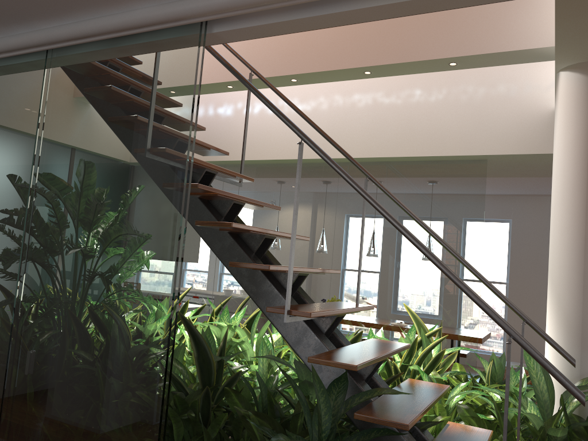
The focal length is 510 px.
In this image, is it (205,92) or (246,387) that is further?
(205,92)

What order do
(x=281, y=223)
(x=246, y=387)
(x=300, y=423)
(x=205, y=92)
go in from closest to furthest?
(x=300, y=423), (x=246, y=387), (x=205, y=92), (x=281, y=223)

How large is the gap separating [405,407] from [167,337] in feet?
3.09

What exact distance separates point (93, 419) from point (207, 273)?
113 inches

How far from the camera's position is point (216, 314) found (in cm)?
435

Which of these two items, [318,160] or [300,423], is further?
[318,160]

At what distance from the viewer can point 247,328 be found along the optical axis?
3.85 meters

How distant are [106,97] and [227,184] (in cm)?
269

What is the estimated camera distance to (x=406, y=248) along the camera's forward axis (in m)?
4.04

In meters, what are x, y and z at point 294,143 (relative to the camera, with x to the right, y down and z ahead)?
(0.01, -0.67, 4.45)

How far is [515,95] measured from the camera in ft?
12.0

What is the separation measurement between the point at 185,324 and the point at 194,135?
37.6 inches

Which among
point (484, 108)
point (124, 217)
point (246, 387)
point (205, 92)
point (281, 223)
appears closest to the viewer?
point (124, 217)

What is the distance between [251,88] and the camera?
2153 mm

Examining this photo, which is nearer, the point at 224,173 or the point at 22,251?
the point at 22,251

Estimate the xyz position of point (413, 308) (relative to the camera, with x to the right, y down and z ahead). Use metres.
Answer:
(0.93, 0.68, 3.97)

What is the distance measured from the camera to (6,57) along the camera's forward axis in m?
2.59

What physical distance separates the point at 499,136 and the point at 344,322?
1879mm

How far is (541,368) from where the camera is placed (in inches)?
103

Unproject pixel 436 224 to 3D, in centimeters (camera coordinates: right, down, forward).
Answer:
(111, 3, 396)

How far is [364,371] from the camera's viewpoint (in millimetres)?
2156

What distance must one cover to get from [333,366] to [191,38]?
1.39 metres

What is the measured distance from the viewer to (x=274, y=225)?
4621 mm
